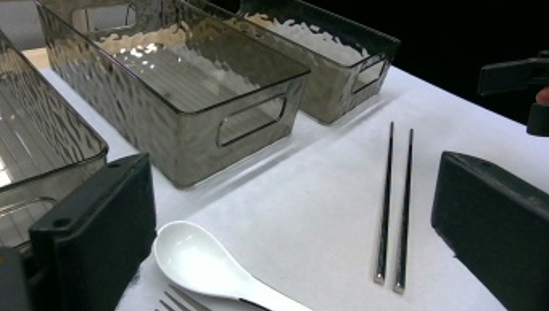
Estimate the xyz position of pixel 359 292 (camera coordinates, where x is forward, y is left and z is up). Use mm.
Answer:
(247, -59, -95)

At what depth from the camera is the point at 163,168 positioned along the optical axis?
28.8 cm

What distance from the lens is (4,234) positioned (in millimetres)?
178

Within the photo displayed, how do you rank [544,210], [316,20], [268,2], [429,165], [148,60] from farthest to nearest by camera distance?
[268,2] → [316,20] → [148,60] → [429,165] → [544,210]

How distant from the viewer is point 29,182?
17.0 cm

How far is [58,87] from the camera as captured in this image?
0.365 meters

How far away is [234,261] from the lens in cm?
23.6

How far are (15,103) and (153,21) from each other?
20.7cm

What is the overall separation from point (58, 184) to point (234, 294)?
120 mm

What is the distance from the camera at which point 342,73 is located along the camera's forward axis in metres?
0.366

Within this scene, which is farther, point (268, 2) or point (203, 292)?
point (268, 2)

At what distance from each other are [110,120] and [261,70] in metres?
0.162

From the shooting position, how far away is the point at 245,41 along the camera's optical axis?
0.379 m

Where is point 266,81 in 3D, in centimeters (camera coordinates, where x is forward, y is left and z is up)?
(37.9, 0.9, 8.1)

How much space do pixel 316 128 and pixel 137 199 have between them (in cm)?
33.2

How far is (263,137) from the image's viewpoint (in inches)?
13.22

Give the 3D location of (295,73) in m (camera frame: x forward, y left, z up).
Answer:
(0.348, -0.021, 0.082)

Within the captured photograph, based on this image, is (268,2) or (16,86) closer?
(16,86)

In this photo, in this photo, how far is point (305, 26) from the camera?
541 mm

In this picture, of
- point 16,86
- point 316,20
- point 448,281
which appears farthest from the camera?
point 316,20

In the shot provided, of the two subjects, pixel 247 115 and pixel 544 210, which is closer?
pixel 544 210

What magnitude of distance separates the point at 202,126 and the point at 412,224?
0.658 ft

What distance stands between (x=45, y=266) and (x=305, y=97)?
36.9 centimetres
